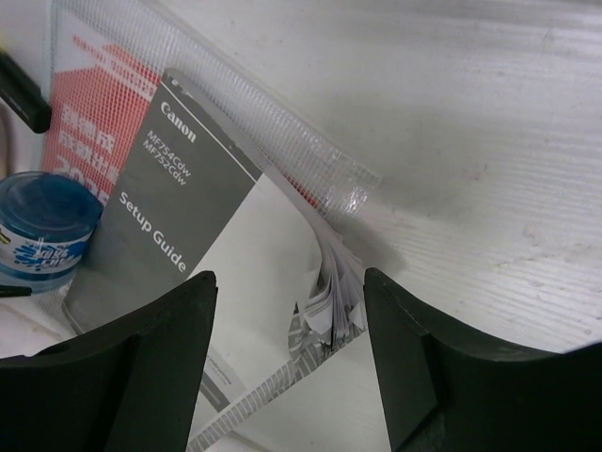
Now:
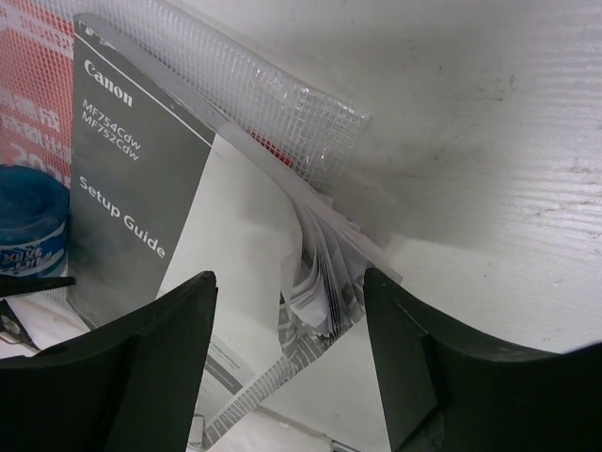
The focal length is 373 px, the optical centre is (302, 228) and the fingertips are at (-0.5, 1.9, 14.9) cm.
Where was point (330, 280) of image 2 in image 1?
[337, 297]
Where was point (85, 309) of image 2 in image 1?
[80, 318]
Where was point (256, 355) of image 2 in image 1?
[252, 369]
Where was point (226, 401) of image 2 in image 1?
[208, 420]
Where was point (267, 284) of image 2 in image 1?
[284, 299]
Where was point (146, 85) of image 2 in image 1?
[212, 128]
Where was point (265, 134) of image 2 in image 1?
[299, 179]
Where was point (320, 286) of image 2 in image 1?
[330, 299]
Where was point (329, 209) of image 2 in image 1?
[341, 244]
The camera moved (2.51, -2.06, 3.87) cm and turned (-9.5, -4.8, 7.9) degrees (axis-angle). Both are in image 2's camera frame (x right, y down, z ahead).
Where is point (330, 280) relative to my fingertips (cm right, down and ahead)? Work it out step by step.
Same point in image 1: (337, 297)
Lens distortion: small
Without the rotation = (337, 297) rotated by (9.5, 4.8, -7.9) degrees = (373, 227)
Shift in y = 227 − 280 = -53 px
Pixels from centre = 227 − 228 = -1 px
Depth = (focal length × move down − pixels from centre × move ahead) ÷ shift = (373 × (-2.06) − (-1) × 3.87) ÷ (-53) = (-768.38 − (-3.87)) ÷ (-53) = -764.51 ÷ (-53) = 14.4 cm
Right of the camera = (x − centre x) × depth ÷ focal length = (330 − 302) × 14.4 ÷ 373 = 1.1 cm
Down from the camera = (y − centre y) × depth ÷ focal length = (280 − 228) × 14.4 ÷ 373 = 2.0 cm
From the fingertips = (right, down, depth) − fingertips = (1.1, 2.0, 14.4) − (-0.5, 1.9, 14.9) = (1.6, 0.1, -0.5) cm
Between the fingers? yes
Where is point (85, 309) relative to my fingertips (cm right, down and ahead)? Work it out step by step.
Same point in image 1: (80, 318)
Lens distortion: small
Without the rotation = (80, 318) rotated by (9.5, 4.8, -7.9) degrees = (135, 277)
Shift in x = 135 − 85 = 50 px
Pixels from centre = 135 − 302 = -167 px
Depth = (focal length × move right − pixels from centre × move ahead) ÷ shift = (373 × 2.51 − (-167) × 3.87) ÷ 50 = (936.23 − (-646.29)) ÷ 50 = 1582.52 ÷ 50 = 31.7 cm
Right of the camera ≈ -18.8 cm
Down from the camera ≈ 6.9 cm
From the fingertips = (right, down, depth) − fingertips = (-18.8, 6.9, 31.7) − (-0.5, 1.9, 14.9) = (-18.3, 5.0, 16.8) cm
Between the fingers? no
